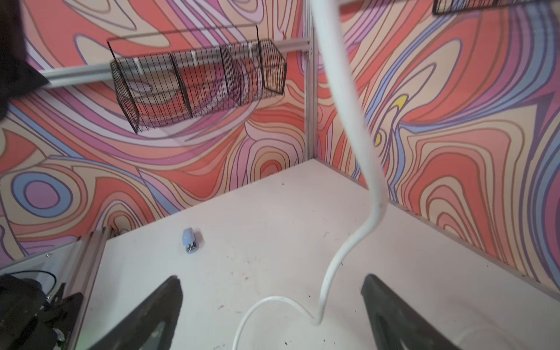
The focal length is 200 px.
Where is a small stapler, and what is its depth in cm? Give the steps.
Pixel: (190, 243)
Edge pixels: (186, 229), (192, 252)
Size in the image = √((192 - 186)² + (252 - 229)²) = 24 px
Real size ≈ 5.4 cm
Depth = focal length · real size / size in the image = 200 · 5.4 / 24 = 45.0 cm
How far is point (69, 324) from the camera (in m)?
0.348
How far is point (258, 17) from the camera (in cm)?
54.8
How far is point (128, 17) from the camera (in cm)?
43.2
